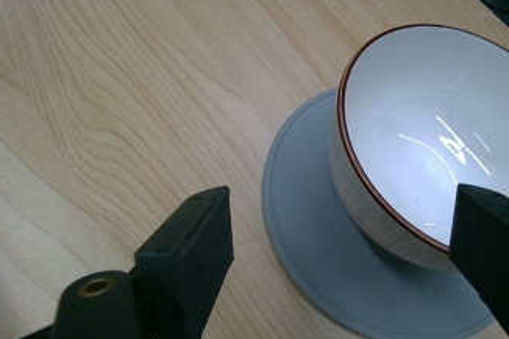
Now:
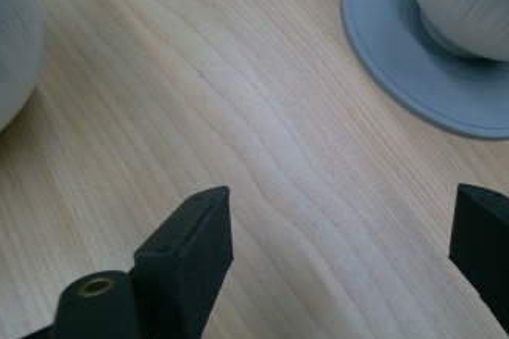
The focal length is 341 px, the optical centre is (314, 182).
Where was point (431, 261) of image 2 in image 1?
out of view
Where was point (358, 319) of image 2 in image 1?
out of view
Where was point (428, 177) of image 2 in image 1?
out of view
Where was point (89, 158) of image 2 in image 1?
out of view
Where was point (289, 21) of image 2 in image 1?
hidden
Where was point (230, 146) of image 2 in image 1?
out of view
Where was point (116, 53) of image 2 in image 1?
out of view
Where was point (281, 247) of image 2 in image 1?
out of view
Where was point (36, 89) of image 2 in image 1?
out of view
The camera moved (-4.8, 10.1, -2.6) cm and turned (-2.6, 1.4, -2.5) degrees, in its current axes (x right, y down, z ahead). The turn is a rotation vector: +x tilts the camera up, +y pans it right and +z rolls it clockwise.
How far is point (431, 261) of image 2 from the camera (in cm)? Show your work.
In image 1: out of view, so can't triangulate
Estimated depth ≈ 16.1 cm
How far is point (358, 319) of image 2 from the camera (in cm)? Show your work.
In image 1: out of view, so can't triangulate
Estimated depth ≈ 14.2 cm
